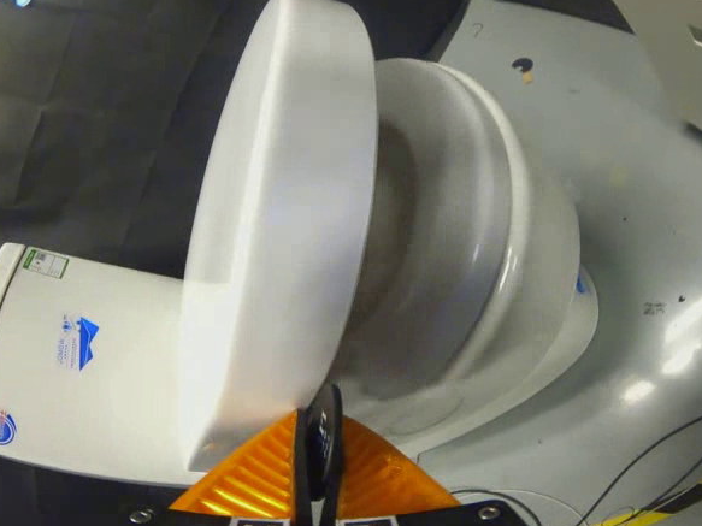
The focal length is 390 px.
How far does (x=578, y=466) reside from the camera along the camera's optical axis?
1.022 ft

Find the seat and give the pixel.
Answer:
[493, 248]

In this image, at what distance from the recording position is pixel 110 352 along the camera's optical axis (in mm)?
393

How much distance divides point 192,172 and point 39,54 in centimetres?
57.9

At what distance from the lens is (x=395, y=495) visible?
86 mm

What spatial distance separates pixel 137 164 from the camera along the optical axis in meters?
0.86

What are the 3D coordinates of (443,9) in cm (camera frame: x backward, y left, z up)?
(-78.0, -24.9, 72.9)

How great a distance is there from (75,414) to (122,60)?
2.793 feet

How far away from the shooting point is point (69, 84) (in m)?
0.69

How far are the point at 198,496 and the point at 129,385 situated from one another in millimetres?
374

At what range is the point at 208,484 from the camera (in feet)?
0.28

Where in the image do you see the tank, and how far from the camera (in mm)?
(69, 355), 358 mm

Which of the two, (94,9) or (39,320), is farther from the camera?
(94,9)

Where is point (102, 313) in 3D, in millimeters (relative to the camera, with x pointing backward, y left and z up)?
(-422, 309, -76)

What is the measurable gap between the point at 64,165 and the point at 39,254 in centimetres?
57.9

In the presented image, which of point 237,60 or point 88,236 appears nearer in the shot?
point 237,60

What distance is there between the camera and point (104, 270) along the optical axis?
0.46 meters

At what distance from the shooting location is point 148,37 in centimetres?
66.9

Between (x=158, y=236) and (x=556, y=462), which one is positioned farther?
(x=158, y=236)
